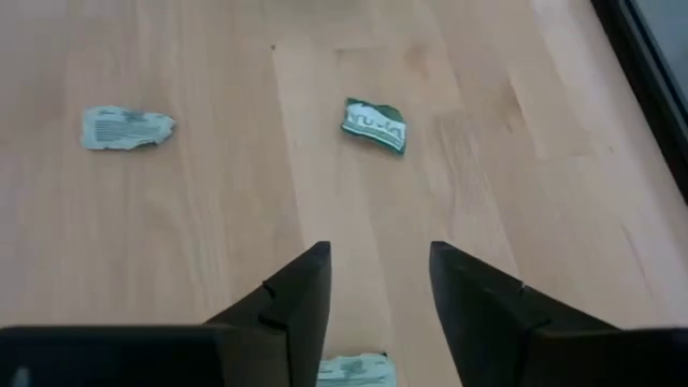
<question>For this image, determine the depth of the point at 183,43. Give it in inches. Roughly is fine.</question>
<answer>10 inches.</answer>
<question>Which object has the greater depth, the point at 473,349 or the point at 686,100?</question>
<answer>The point at 686,100.</answer>
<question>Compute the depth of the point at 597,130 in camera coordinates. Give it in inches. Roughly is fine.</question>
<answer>11 inches.</answer>
